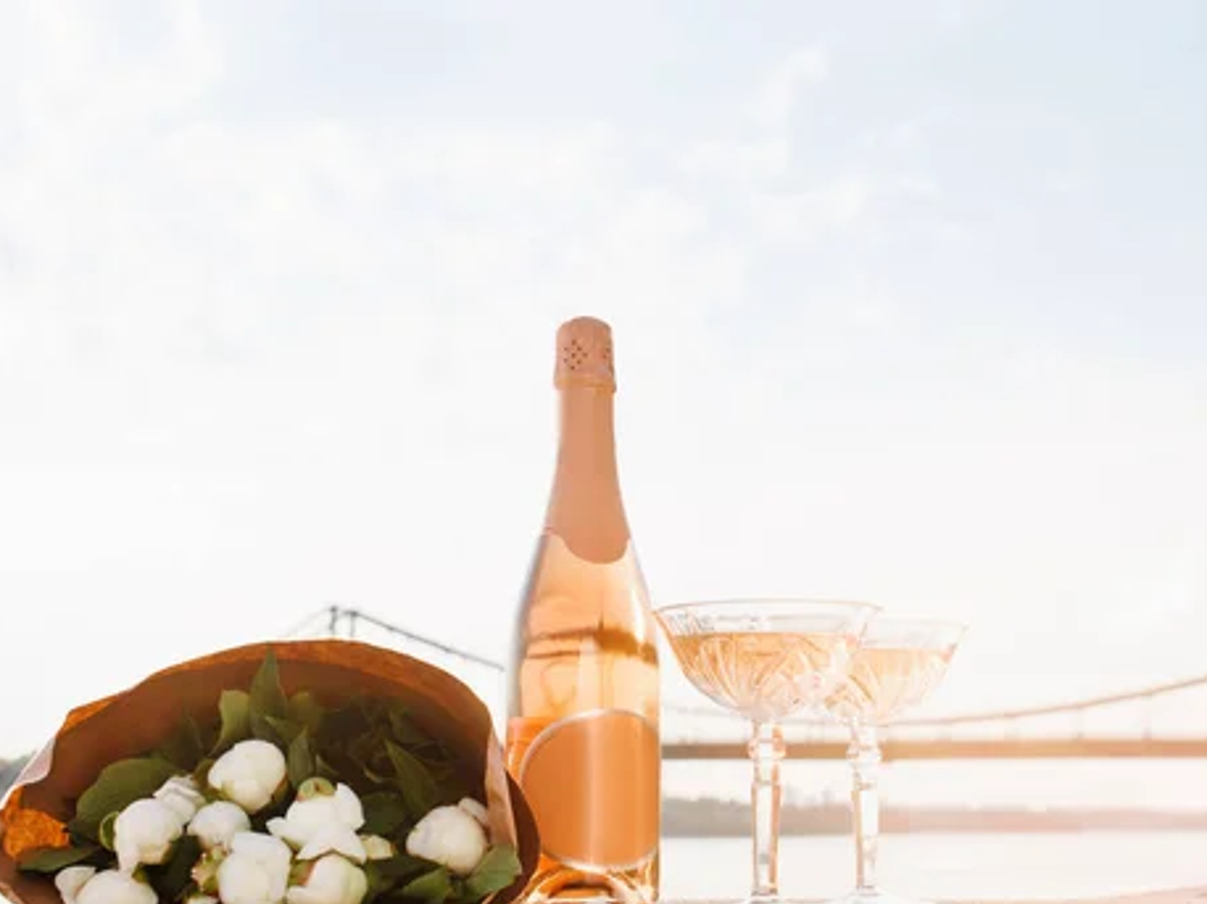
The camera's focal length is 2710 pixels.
Question: Length of the champagne bottle? No need to be exact.
Answer: About 0.3 meters

Question: Roughly how long would you say the coupe glass stem at [765, 807] is? No need to be exact.
Answer: About 0.1 meters

Question: Test: the champagne bottle width greater than 0.1 meters? Answer yes or no.
Answer: No

